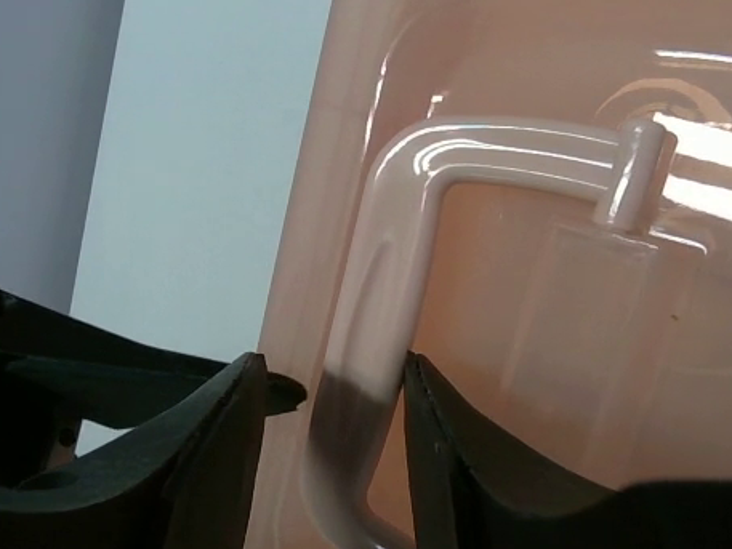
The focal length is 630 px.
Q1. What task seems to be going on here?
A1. The gripper seems to be taking hold of a pale curved handle.

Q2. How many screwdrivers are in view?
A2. None.

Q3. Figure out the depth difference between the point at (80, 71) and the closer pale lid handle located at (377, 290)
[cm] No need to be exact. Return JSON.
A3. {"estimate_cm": 51}

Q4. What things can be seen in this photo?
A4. Black gripper fingers, a glossy pinkish plastic object with a curved handle, and a pale flat surface beside it.

